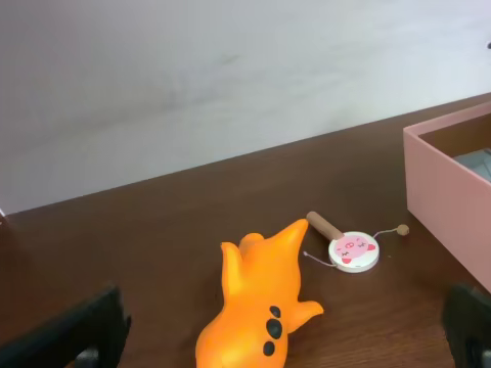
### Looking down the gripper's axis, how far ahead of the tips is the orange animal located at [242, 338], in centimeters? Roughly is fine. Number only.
8

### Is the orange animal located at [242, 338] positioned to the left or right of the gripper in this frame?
left

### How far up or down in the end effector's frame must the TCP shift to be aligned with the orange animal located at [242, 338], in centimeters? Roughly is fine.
11 down

